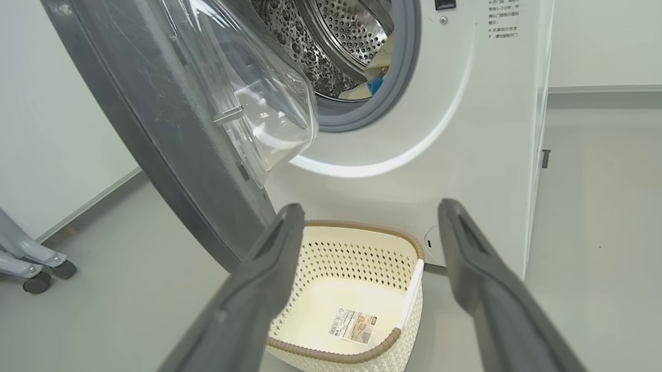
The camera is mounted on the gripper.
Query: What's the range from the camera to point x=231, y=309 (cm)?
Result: 7.1 centimeters
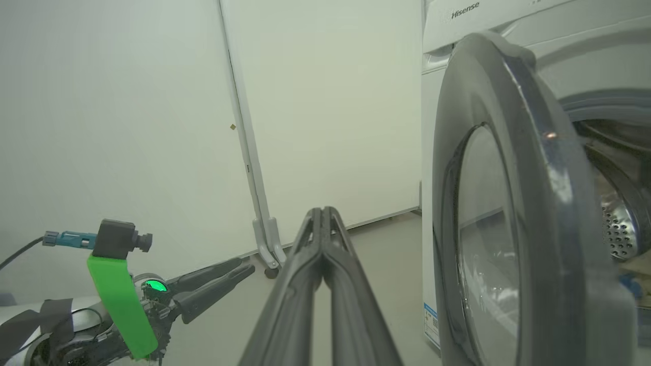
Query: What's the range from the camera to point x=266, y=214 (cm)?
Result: 118.3 centimeters
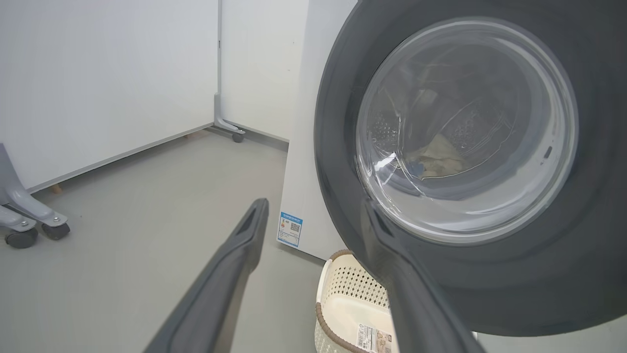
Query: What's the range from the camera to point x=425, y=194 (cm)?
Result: 52.2 centimeters
